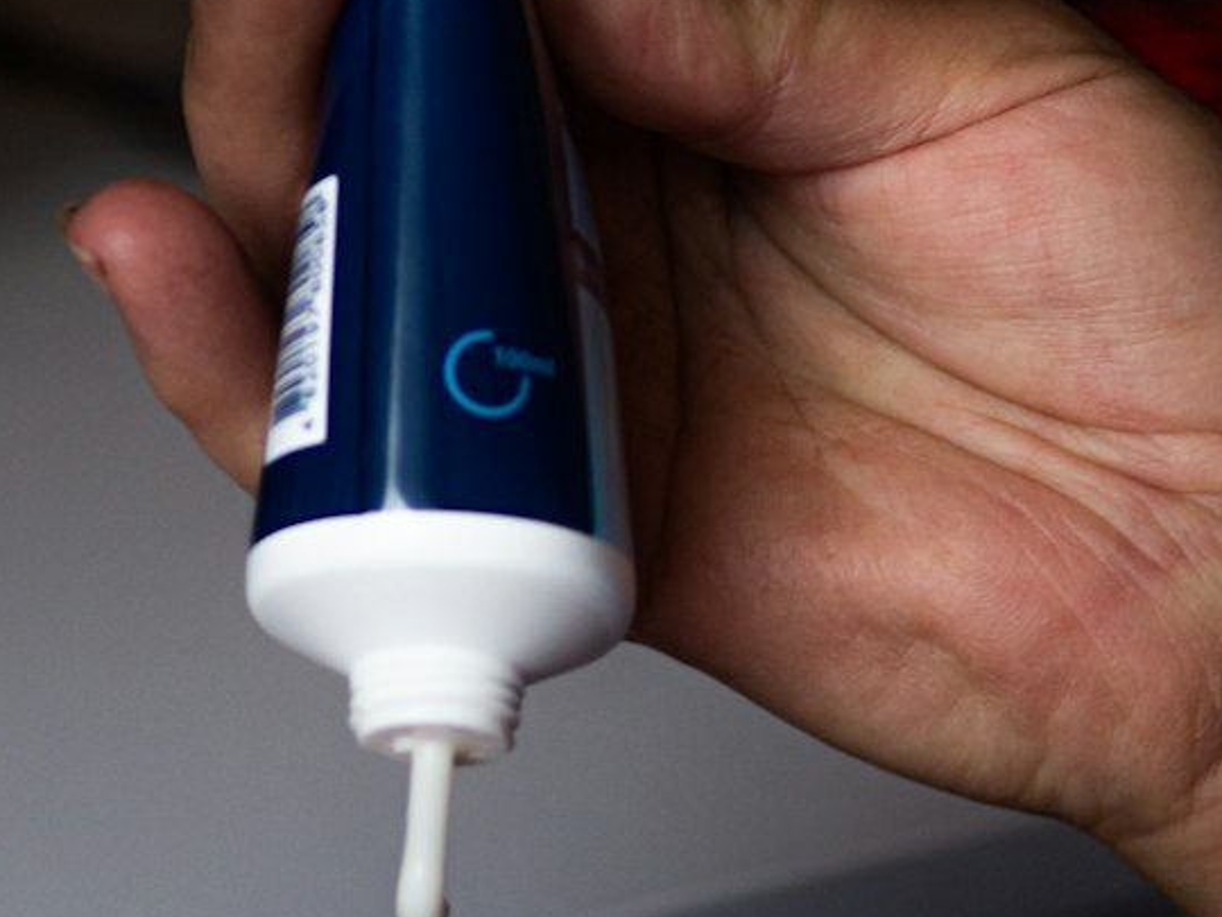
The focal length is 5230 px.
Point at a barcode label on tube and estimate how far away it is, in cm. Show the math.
Location: (306, 329)
Edge pixels: (288, 456), (324, 177)
Apparent size = √((324 − 288)² + (456 − 177)²) = 281 px
Actual size ≈ 2.5 cm
Depth = focal length × actual size ÷ apparent size = 5230 × 2.5 ÷ 281 = 46.5 cm
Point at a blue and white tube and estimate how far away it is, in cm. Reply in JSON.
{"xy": [437, 28], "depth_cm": 49.0}
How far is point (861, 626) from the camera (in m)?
0.572
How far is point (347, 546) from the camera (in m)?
0.460
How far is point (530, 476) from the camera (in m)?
0.463
